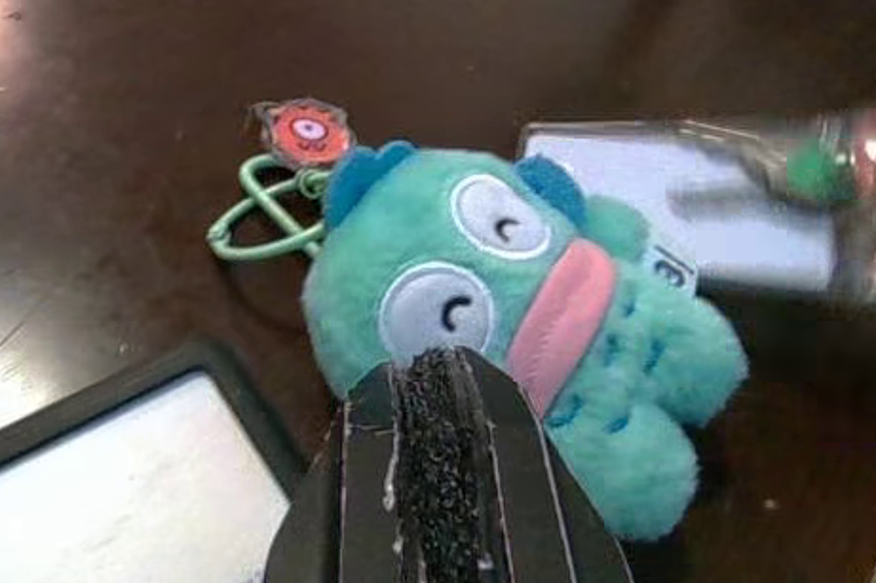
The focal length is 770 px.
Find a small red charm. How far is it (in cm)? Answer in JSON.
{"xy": [306, 133], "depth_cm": 21.9}
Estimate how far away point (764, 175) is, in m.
0.21
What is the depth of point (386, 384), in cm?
9.1
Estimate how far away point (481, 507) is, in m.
0.07
